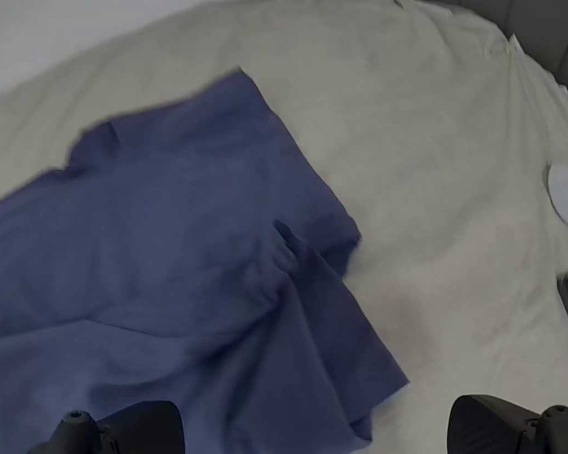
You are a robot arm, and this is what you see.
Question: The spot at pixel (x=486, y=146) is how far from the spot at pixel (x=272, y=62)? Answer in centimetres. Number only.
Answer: 30.0

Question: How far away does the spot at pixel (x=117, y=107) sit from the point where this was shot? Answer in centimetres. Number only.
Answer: 39.9

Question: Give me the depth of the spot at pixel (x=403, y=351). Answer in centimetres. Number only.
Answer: 17.8

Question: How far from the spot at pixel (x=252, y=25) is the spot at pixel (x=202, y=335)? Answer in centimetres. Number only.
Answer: 58.3

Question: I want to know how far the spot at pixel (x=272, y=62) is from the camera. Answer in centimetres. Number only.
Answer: 40.7

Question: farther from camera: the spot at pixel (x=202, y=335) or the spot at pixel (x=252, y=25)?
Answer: spot at pixel (x=252, y=25)

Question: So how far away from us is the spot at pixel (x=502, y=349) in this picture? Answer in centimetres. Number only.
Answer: 16.7

